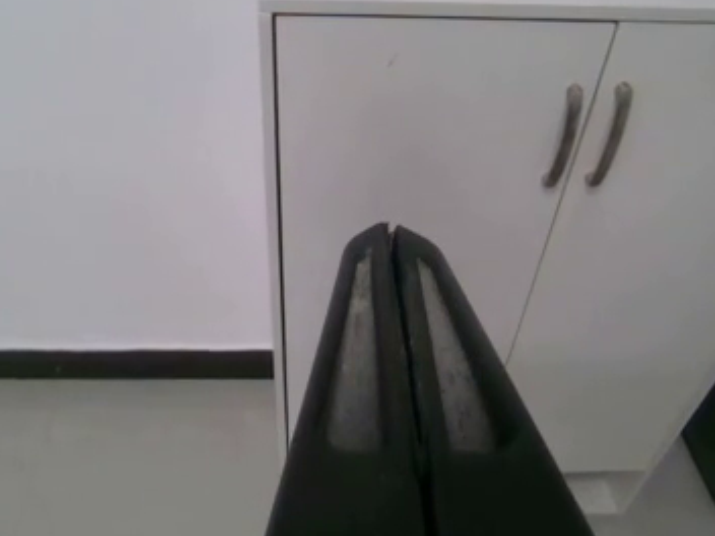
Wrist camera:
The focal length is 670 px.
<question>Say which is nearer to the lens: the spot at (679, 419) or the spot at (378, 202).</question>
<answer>the spot at (378, 202)</answer>
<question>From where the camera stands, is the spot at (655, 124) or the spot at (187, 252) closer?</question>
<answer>the spot at (655, 124)</answer>
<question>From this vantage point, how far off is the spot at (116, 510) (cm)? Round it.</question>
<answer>~93 centimetres</answer>
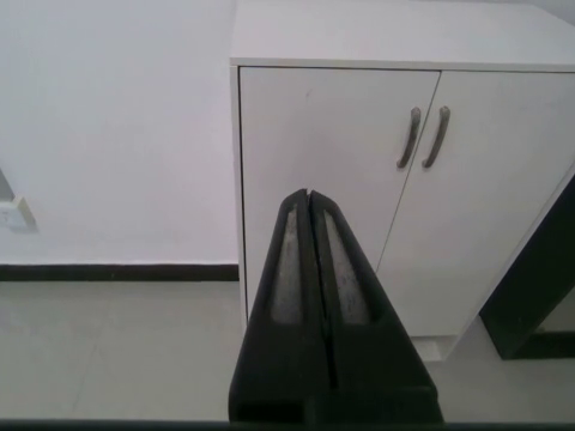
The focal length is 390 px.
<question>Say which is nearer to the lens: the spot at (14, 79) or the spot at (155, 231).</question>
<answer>the spot at (14, 79)</answer>
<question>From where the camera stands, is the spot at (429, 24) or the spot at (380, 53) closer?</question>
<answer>the spot at (380, 53)</answer>
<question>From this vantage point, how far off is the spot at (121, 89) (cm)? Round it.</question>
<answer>~72 centimetres</answer>
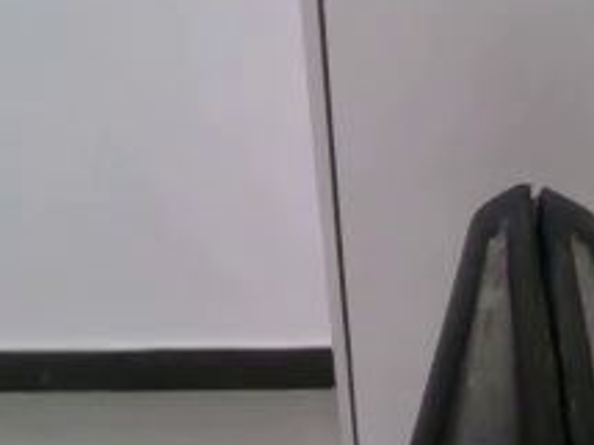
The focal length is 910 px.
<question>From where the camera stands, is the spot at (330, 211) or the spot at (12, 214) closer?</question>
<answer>the spot at (330, 211)</answer>
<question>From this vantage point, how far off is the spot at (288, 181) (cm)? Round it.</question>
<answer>~90 centimetres</answer>
